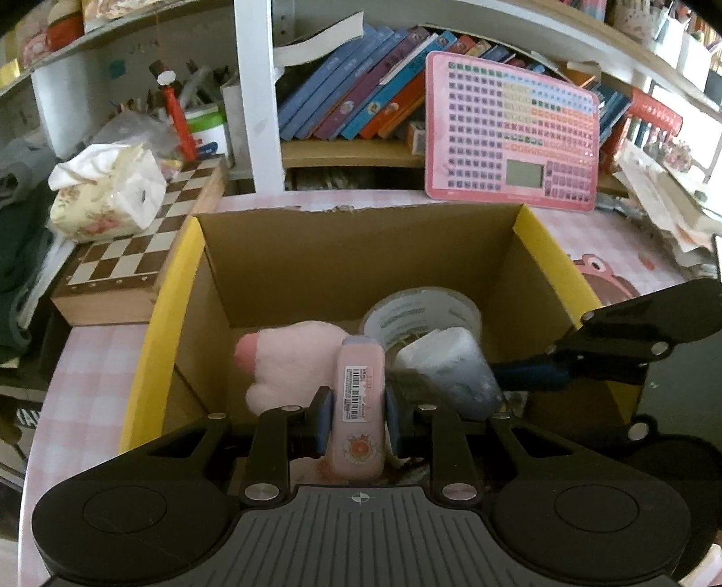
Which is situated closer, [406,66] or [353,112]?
[406,66]

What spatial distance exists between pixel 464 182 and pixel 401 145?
0.385 feet

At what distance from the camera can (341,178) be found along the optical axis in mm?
497

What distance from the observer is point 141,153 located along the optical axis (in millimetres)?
276

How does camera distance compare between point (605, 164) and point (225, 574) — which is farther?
point (605, 164)

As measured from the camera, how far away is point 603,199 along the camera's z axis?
1.605ft

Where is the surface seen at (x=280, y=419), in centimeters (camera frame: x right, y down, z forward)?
(-2.4, 3.1, 9.1)

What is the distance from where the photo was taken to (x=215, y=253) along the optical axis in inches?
8.50

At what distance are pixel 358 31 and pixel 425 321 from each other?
0.372m

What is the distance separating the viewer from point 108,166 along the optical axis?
0.256 metres

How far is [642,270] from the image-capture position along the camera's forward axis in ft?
1.243

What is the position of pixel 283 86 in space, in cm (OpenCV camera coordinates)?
(-11.8, -33.4, 41.0)

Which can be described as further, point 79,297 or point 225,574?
point 79,297

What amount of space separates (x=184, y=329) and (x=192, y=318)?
14 mm

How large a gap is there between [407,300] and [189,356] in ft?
0.508

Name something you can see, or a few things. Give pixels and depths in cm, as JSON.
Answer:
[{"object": "pink plush toy", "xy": [289, 357], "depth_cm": 17.5}, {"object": "tissue pack", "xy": [108, 194], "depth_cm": 24.7}, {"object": "open cardboard box", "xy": [352, 253], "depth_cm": 23.2}, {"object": "chessboard box", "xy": [131, 262], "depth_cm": 26.6}, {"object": "pink keyboard toy", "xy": [512, 136], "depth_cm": 40.5}, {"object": "pink tube", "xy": [359, 407], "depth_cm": 12.4}]

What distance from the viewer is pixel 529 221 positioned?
0.703 feet

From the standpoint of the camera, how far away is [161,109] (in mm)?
447
